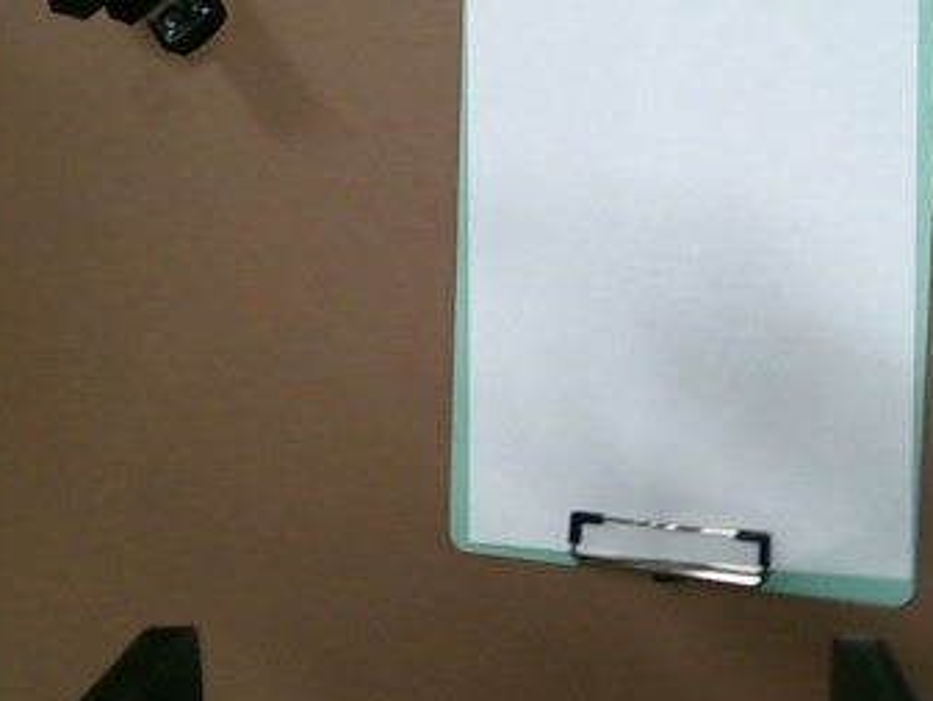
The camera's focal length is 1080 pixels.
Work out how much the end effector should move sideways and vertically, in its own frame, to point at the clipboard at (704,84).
6.3 centimetres right / 10.6 centimetres up.
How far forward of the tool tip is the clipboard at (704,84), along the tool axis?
33.8 centimetres.
